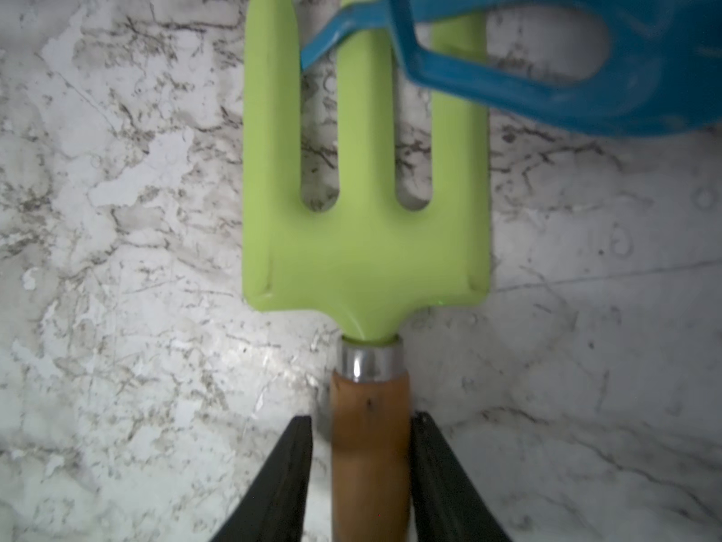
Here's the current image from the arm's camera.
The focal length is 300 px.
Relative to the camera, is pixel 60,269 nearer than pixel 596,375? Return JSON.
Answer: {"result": false}
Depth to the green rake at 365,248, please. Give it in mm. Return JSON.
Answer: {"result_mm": 85}
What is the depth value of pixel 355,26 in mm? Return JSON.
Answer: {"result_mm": 82}
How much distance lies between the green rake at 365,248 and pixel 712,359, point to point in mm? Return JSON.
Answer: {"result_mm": 99}
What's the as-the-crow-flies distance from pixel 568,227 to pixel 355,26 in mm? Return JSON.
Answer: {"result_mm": 80}
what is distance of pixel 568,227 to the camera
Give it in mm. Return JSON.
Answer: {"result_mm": 87}
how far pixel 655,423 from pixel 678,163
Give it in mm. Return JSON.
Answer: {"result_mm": 68}
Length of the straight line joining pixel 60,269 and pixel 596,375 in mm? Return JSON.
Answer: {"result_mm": 194}
